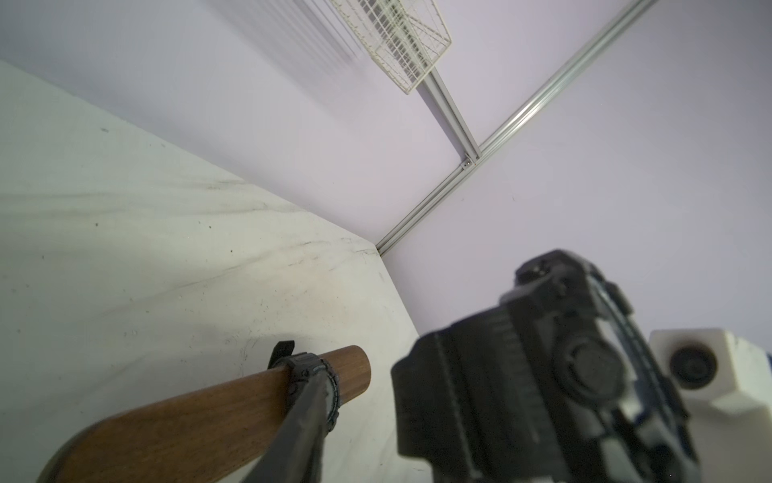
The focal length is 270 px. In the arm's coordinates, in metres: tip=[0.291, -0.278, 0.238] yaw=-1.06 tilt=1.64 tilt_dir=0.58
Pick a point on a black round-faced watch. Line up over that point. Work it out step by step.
Black round-faced watch: pixel (306, 364)
Where the gripper would land: (380, 391)
Error right in the image ≈ 0.026 m (as if seen from straight overhead; perspective puts the point's pixel left of the landing spot)
Error up in the image ≈ 0.109 m
Image right, in the arm's axes = (cos(yaw), sin(yaw)) = (cos(-1.06), sin(-1.06)) = (0.489, -0.872)
Image up, in the arm's axes = (-sin(yaw), cos(yaw)) = (0.872, 0.489)
Move = error right × image right + error up × image up = 0.026 × (0.489, -0.872) + 0.109 × (0.872, 0.489) = (0.108, 0.031) m
New position = tip + move = (0.291, -0.278) + (0.108, 0.031) = (0.399, -0.247) m
Length of the move = √(0.108² + 0.031²) = 0.112 m
Lined up already (within 0.02 m)? 0.112 ≥ 0.02, so no
